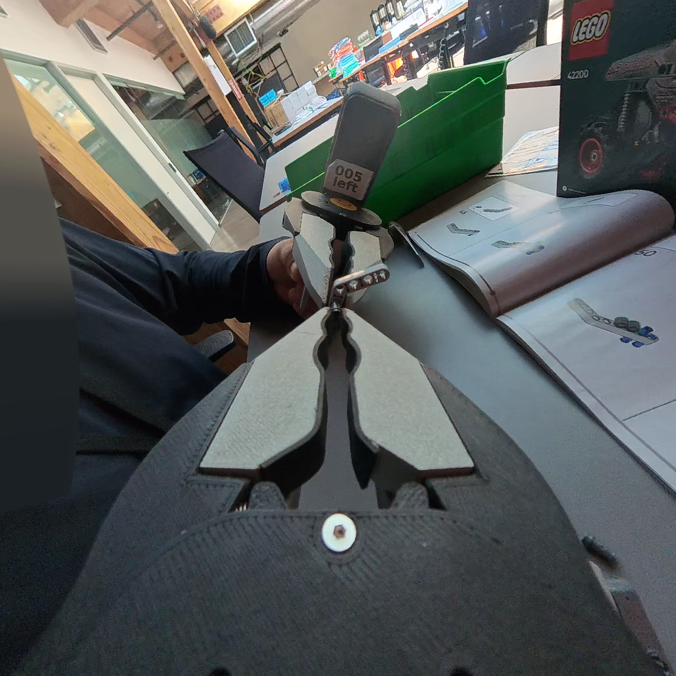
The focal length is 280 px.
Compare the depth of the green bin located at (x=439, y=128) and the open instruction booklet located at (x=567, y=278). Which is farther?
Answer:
The green bin
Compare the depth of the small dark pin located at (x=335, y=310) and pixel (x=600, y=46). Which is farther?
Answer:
Pixel (x=600, y=46)
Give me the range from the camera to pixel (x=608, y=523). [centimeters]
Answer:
Roughly 12.1 centimeters
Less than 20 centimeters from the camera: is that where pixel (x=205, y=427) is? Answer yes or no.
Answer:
Yes
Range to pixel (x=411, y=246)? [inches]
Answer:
Roughly 12.4 inches
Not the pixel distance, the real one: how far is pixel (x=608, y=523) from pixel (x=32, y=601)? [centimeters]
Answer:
Roughly 29.8 centimeters
